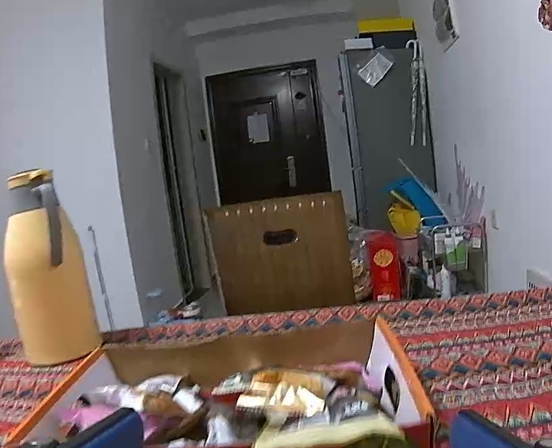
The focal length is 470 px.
Pixel (140,47) has a depth from the camera of 3.31 m.
The camera is separated from pixel (189,175) by 4.28 m.
A string stretched from pixel (495,190) to pixel (421,361) would measure 1.51 m.
